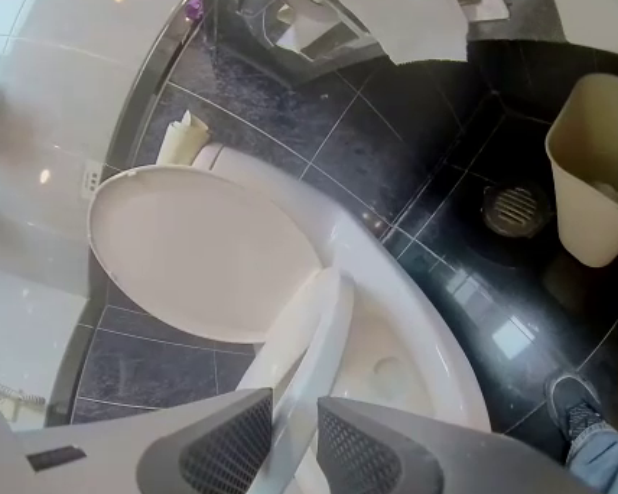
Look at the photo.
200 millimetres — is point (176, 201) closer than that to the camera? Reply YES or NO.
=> NO.
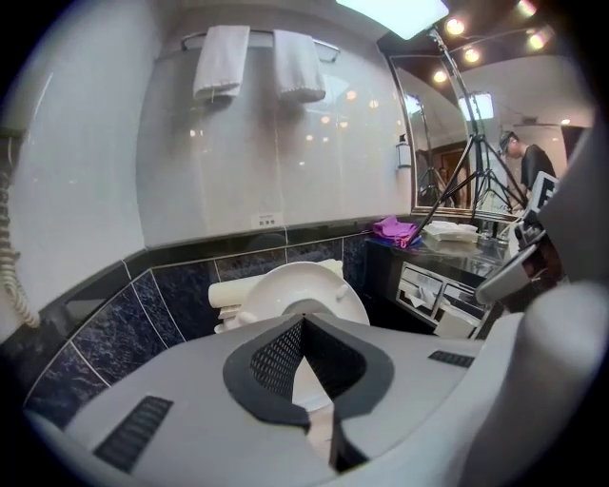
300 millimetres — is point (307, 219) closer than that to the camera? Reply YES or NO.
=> NO.
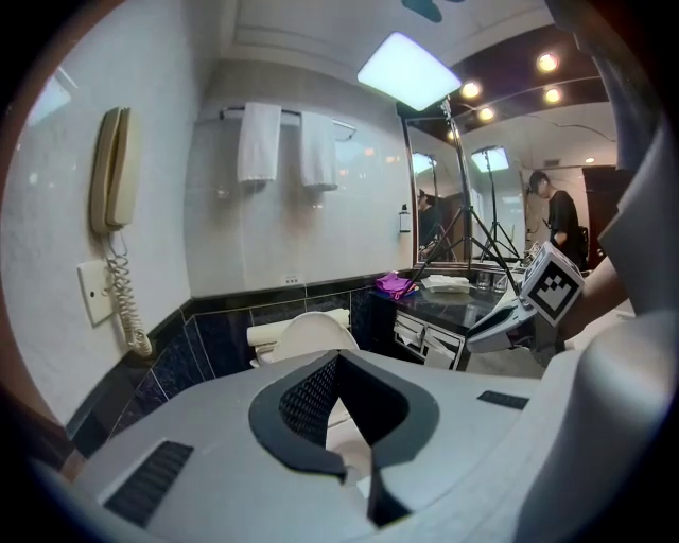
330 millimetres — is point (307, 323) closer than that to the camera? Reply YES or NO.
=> NO.
